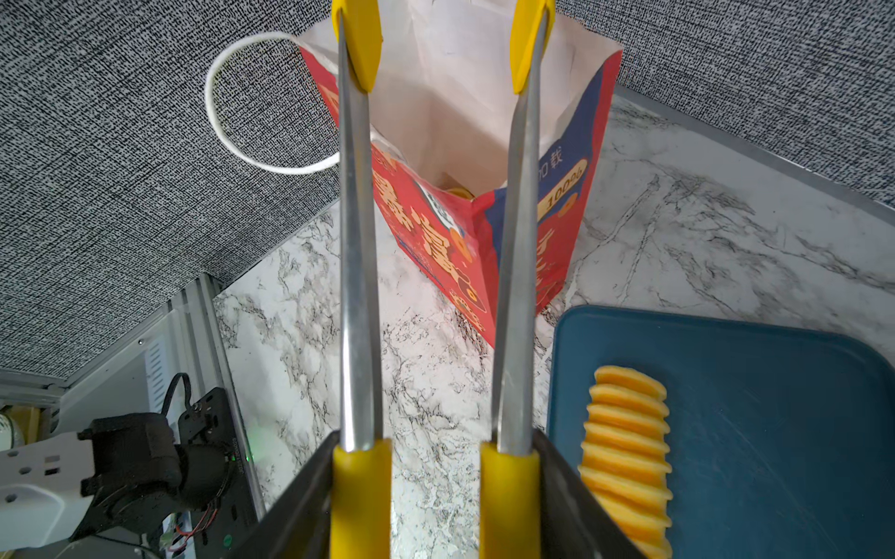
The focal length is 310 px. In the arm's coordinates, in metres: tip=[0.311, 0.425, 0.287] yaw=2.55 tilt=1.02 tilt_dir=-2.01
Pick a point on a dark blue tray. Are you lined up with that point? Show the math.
Dark blue tray: at (781, 437)
Going straight down, the gripper lands at: (502, 466)
Gap right in the image ≈ 0.240 m
Gap up in the image ≈ 0.020 m
Image right, in the arm's axes = (cos(yaw), sin(yaw)) = (cos(2.55), sin(2.55)) = (-0.830, 0.558)
Image up, in the arm's axes = (-sin(yaw), cos(yaw)) = (-0.558, -0.830)
Move = gap right × image right + gap up × image up = 0.240 × (-0.830, 0.558) + 0.020 × (-0.558, -0.830) = (-0.210, 0.117) m
New position = tip + move = (0.311, 0.425) + (-0.210, 0.117) = (0.101, 0.542) m
Distance to move = √((-0.210)² + 0.117²) = 0.240 m
Lined up (within 0.02 m)? 0.240 ≥ 0.02, so no
